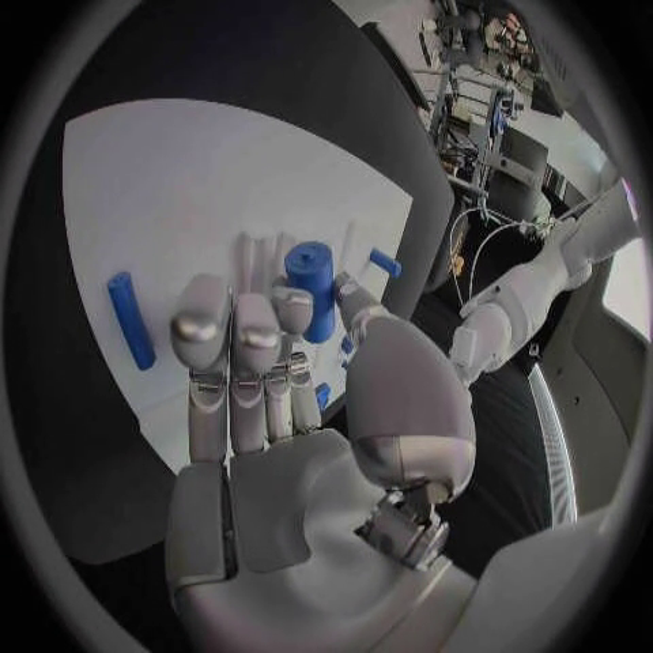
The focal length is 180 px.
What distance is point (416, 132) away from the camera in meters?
0.183

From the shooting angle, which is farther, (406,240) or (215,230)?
(406,240)

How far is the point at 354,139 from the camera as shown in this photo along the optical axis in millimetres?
135

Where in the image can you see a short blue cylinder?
(309,287)

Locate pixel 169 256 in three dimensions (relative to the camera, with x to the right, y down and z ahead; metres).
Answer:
(-0.089, -0.032, 0.083)

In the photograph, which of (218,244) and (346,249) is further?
(346,249)

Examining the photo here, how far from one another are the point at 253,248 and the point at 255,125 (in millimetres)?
66

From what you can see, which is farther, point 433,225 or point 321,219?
point 433,225

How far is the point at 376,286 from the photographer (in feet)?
0.959

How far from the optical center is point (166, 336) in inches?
3.97

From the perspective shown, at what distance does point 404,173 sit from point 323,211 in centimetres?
16.3

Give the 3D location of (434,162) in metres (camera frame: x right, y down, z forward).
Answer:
(0.216, -0.248, 0.256)

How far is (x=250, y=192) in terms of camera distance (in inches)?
3.99

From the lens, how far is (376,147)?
156 mm

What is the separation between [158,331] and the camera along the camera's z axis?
94 millimetres

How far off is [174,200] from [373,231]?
0.680 ft

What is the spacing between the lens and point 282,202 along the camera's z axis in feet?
0.391

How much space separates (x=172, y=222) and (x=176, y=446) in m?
0.175
